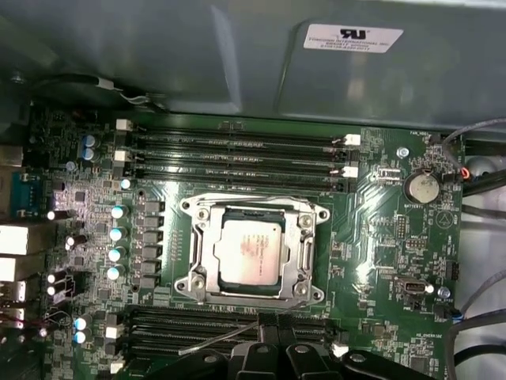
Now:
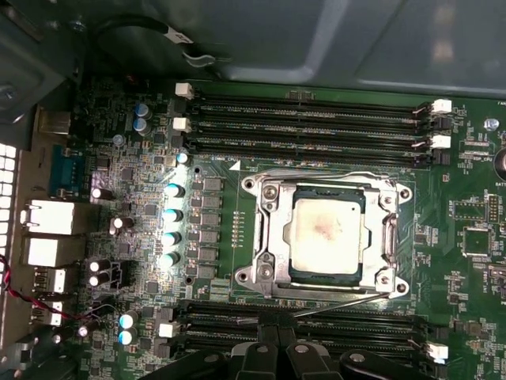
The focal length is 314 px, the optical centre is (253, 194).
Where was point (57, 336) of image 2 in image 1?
[21, 337]
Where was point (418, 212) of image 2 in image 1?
[335, 230]
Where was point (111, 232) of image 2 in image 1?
[67, 247]
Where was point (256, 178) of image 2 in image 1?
[192, 201]
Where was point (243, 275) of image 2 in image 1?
[181, 284]
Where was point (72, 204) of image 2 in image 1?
[26, 229]
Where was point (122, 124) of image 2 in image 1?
[74, 152]
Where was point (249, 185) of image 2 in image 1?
[186, 206]
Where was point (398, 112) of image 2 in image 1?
[318, 142]
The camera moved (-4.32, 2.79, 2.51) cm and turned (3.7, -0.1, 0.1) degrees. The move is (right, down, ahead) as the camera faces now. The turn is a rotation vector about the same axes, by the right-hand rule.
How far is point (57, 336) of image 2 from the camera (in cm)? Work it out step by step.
Same point in image 1: (21, 337)
Lens distortion: small
Without the rotation = (21, 337) rotated by (-3.7, 0.1, -0.1) degrees = (15, 362)
Shift in x = 15 - 57 = -42 px
Pixels from centre = 15 - 253 = -238 px
Depth = (focal length * move right - pixels from centre * move ahead) / shift = (314 * (-4.32) - (-238) * 2.51) / (-42) = (-1356.48 - (-597.38)) / (-42) = -759.1 / (-42) = 18.1 cm
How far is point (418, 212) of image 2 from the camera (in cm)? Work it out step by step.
Same point in image 1: (335, 230)
Lens distortion: small
Without the rotation = (335, 230) rotated by (-3.7, 0.1, -0.1) degrees = (336, 251)
Shift in x = 336 - 418 = -82 px
Pixels from centre = 336 - 253 = 83 px
Depth = (focal length * move right - pixels from centre * move ahead) / shift = (314 * (-4.32) - 83 * 2.51) / (-82) = (-1356.48 - 208.33) / (-82) = -1564.81 / (-82) = 19.1 cm
